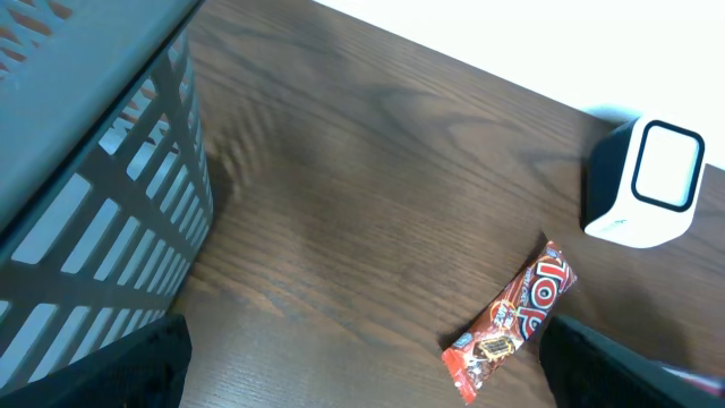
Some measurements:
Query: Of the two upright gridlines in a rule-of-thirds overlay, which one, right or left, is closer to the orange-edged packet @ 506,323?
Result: Right
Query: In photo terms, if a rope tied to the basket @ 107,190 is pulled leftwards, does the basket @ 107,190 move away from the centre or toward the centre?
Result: Away from the centre
